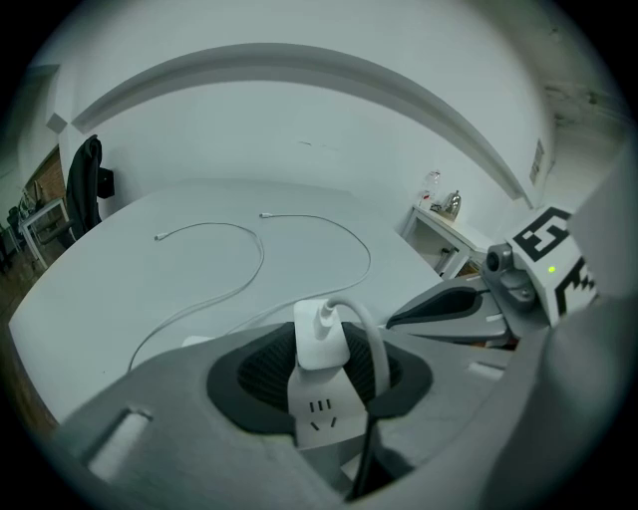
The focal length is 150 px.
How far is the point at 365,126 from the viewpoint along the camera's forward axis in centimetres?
72.8

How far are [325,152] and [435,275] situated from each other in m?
0.86

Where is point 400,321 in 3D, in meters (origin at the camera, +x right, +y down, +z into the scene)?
(0.080, 0.068, 0.131)

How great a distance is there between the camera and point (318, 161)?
83.4 centimetres

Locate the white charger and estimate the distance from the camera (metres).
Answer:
[322, 343], 0.100 metres

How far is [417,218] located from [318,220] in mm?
997

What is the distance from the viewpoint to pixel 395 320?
0.14m

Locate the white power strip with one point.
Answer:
(317, 412)

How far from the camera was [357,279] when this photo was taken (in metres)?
0.26

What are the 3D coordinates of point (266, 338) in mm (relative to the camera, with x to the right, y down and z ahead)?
(-32, 52, 81)

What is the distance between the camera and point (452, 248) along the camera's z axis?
1276 millimetres

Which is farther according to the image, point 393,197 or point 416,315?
point 393,197

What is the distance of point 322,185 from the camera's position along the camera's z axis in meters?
0.91

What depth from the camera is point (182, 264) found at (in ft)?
0.65

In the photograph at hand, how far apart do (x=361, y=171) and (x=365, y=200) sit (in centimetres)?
19.9

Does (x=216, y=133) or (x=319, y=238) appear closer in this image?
(x=319, y=238)

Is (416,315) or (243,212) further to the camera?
(243,212)

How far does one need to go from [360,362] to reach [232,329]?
14.1 cm

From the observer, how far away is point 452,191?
38.37 inches
